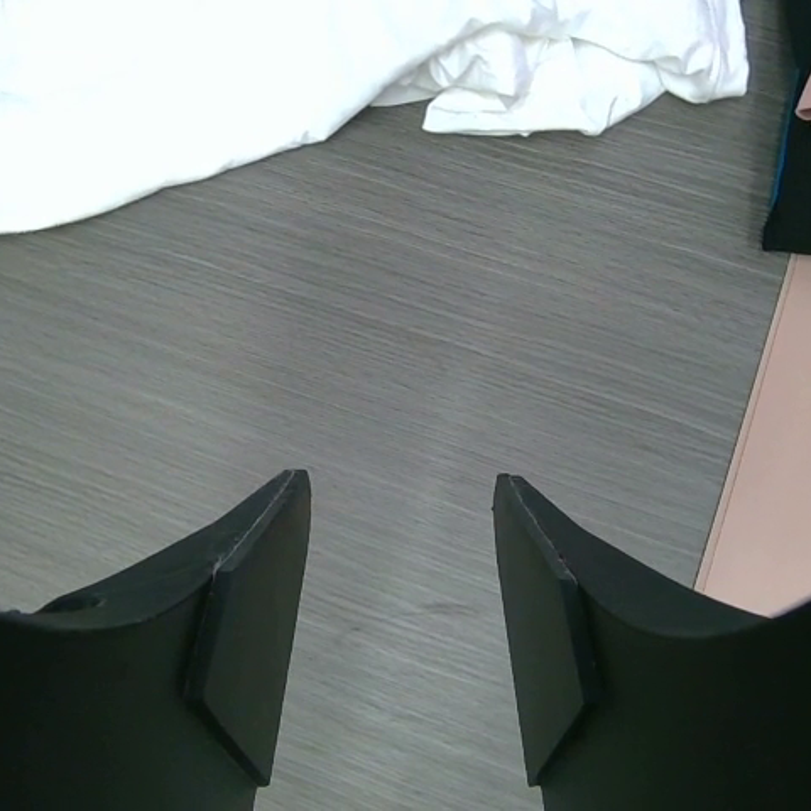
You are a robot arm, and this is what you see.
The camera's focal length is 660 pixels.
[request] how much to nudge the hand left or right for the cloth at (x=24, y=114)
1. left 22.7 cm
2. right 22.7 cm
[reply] 1. left 22.7 cm
